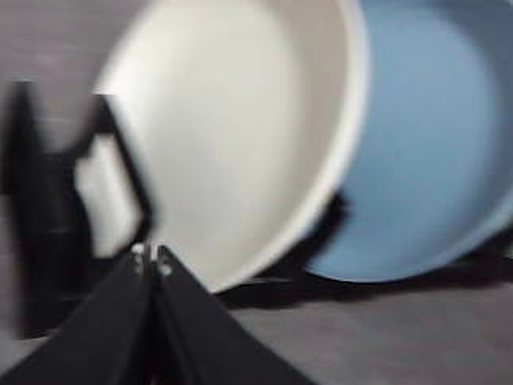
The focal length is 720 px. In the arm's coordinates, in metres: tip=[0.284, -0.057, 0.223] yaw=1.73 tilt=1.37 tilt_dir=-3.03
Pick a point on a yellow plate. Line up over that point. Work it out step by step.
Yellow plate: at (243, 107)
Spot straight below the gripper: below the picture
Gap right in the picture ≈ 0.079 m
Gap up in the picture ≈ 0.255 m
Picture right, in the arm's axes = (cos(yaw), sin(yaw)) = (cos(1.73), sin(1.73)) = (-0.159, 0.987)
Picture up, in the arm's axes = (-sin(yaw), cos(yaw)) = (-0.987, -0.159)
Move = gap right × picture right + gap up × picture up = 0.079 × (-0.159, 0.987) + 0.255 × (-0.987, -0.159) = (-0.264, 0.037) m
Goal = tip + move = (0.284, -0.057) + (-0.264, 0.037) = (0.020, -0.020) m
Length of the move = √((-0.264)² + 0.037²) = 0.267 m
Lined up to begin with (within 0.02 m)? 0.267 ≥ 0.02, so no
